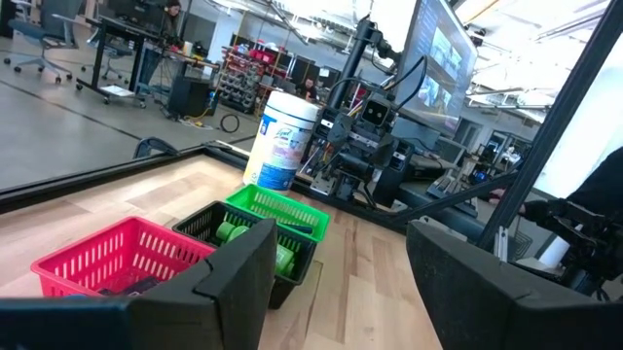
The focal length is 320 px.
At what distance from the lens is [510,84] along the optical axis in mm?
4405

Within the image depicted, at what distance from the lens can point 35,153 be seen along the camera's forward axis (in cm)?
219.1

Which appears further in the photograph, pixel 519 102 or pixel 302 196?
pixel 519 102

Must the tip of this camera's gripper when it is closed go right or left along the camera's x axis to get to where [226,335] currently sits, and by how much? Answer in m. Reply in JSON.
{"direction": "left", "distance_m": 0.027}

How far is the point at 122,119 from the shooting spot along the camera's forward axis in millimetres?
3359

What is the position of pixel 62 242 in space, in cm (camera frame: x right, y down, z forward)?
(-28.5, 7.3, 35.3)

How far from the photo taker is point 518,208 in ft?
2.34

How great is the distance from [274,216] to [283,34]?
15.608 ft

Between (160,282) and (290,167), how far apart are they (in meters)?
0.40

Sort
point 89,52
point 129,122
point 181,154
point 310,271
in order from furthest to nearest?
point 89,52 → point 129,122 → point 181,154 → point 310,271

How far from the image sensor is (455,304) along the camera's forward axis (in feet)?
0.26

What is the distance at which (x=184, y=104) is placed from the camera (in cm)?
410.1

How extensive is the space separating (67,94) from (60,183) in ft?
12.99

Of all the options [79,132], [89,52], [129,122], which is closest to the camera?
[79,132]

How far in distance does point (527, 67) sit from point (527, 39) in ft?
1.20

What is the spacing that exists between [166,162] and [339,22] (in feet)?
14.89

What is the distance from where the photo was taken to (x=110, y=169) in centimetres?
51.8

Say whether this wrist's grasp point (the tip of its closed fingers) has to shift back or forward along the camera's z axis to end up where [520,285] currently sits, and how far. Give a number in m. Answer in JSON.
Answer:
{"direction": "back", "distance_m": 0.046}

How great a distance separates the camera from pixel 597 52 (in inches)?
24.61

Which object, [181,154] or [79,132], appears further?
[79,132]

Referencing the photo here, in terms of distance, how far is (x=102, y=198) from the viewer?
46.2cm

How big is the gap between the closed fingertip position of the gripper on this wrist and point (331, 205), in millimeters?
678

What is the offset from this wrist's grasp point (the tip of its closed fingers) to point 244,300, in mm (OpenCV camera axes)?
(-26, 9, -37)

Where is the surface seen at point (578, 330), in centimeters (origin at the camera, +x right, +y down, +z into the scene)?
(3.9, 2.2, 4.6)

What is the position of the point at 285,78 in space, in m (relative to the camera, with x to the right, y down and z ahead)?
(-0.425, -1.493, 4.697)

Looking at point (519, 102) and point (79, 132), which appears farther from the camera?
point (519, 102)

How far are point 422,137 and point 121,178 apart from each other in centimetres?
108.8
